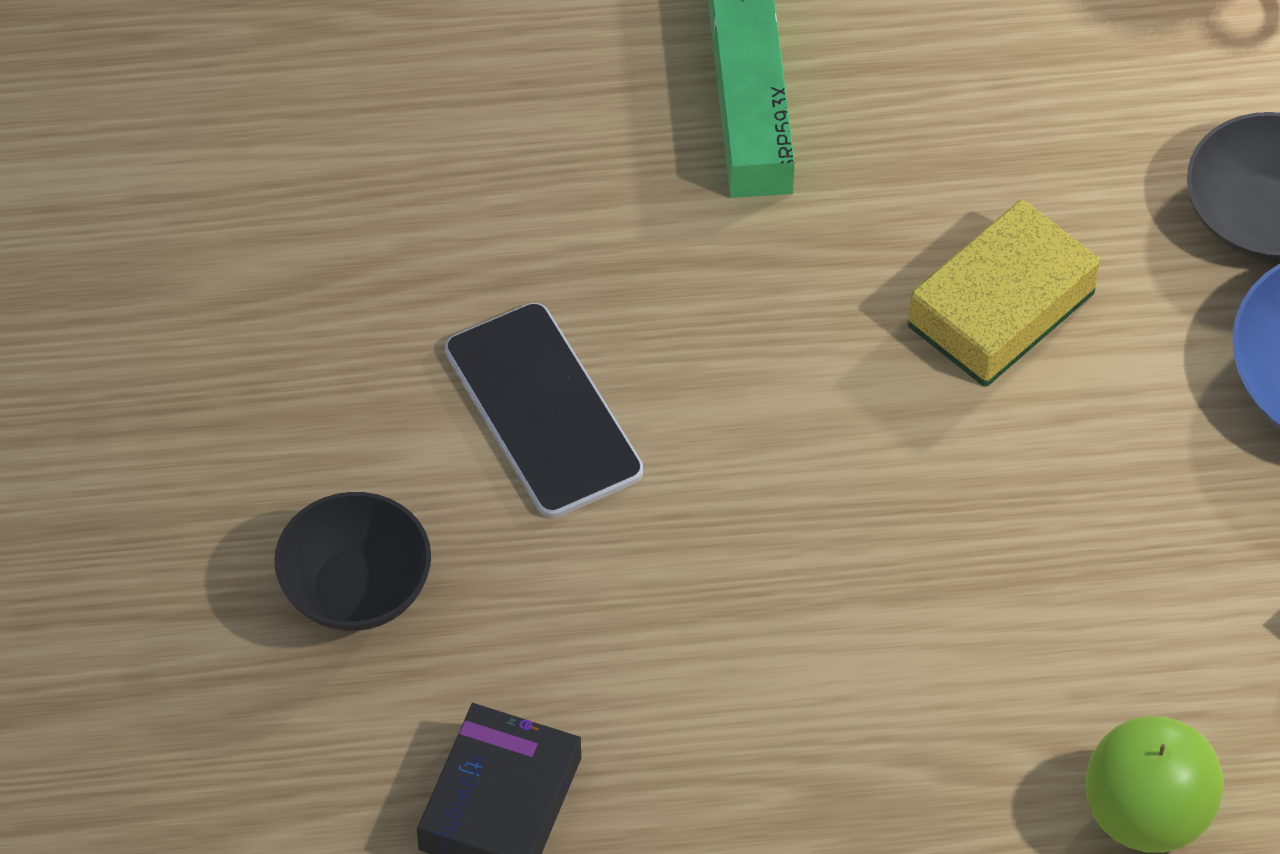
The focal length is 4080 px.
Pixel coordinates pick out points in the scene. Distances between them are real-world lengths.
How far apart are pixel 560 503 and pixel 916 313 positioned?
27.2 centimetres

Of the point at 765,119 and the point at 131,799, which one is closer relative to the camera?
the point at 131,799

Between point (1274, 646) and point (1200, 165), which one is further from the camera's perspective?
point (1200, 165)

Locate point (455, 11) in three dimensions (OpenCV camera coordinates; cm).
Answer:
(-12.9, -29.1, 285.7)

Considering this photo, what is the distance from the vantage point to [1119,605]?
259.3cm

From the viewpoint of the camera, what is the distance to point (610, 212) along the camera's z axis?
2762mm

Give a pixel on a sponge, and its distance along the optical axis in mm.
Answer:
(1003, 292), 2678 mm

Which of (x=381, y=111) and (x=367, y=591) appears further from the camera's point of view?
(x=381, y=111)

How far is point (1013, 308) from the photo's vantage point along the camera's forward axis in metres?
2.671

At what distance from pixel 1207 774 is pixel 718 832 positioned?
0.300 metres

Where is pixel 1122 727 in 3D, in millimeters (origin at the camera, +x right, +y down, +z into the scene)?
(292, 182, 2472)

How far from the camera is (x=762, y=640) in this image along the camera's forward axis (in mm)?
2579

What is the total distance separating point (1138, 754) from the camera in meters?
2.449

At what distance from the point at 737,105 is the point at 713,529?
0.318 meters

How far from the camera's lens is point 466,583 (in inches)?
102.43

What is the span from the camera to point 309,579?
8.514ft

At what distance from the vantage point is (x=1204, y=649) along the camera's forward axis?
257.6 centimetres

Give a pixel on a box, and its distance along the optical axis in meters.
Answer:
(499, 786), 2.488 meters

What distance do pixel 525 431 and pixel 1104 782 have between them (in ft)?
1.503
